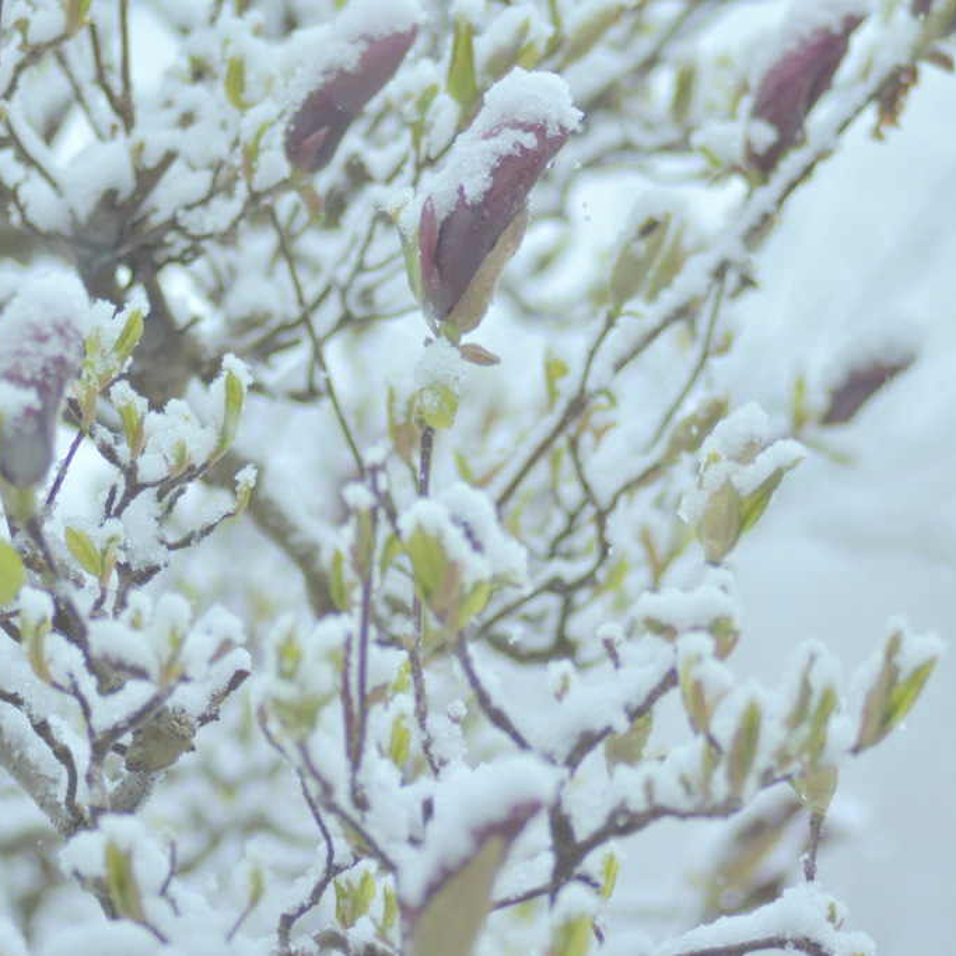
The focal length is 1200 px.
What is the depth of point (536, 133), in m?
0.30
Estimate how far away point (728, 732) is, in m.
0.25
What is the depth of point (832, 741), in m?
0.26
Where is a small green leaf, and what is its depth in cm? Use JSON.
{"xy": [890, 696], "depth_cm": 26.7}
